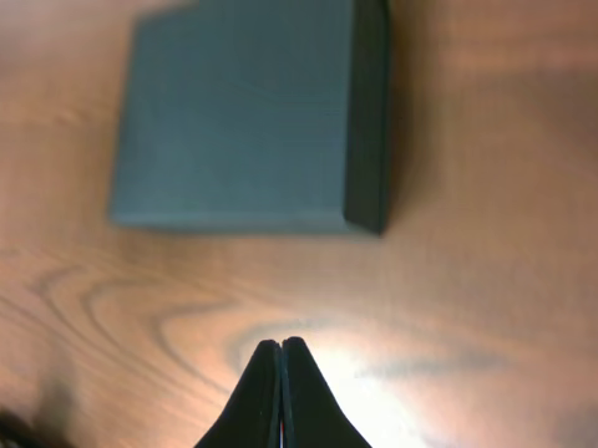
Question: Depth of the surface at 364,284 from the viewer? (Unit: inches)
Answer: 11.6 in

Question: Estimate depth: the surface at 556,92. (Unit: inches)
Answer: 10.2 in

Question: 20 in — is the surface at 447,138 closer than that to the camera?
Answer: yes

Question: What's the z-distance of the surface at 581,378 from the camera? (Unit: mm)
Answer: 231 mm

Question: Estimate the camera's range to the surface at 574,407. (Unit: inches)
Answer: 9.0 in

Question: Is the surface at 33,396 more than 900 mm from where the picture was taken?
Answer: no

